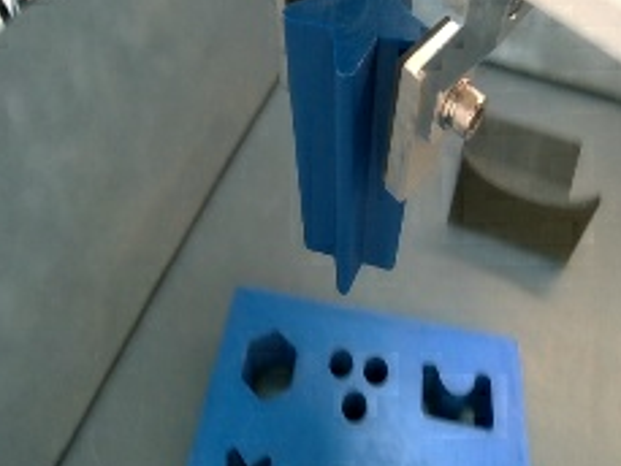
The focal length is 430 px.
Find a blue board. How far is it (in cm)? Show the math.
Pixel: (416, 429)
Opposite edges: (204, 418), (522, 418)
Apparent size = 522 - 204 = 318 px
Physical size: about 22.7 cm
Depth = focal length * physical size / apparent size = 430 * 22.7 / 318 = 30.7 cm
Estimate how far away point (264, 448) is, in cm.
29.3
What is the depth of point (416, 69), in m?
0.103
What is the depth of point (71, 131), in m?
0.377
